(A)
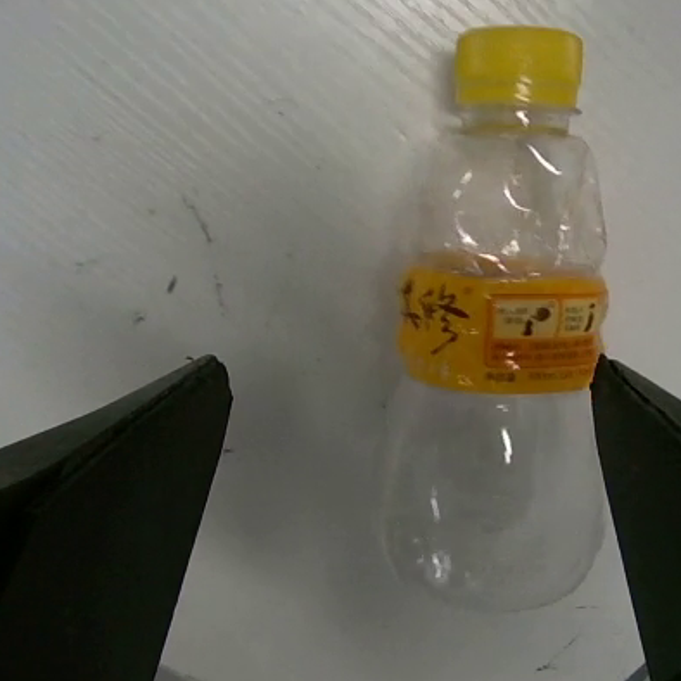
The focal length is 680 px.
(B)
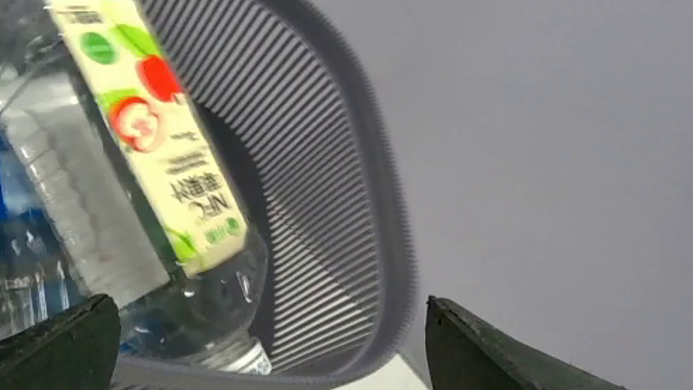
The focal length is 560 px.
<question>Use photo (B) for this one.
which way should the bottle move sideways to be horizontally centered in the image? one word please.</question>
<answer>Right.</answer>
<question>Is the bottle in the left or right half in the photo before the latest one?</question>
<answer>Right.</answer>
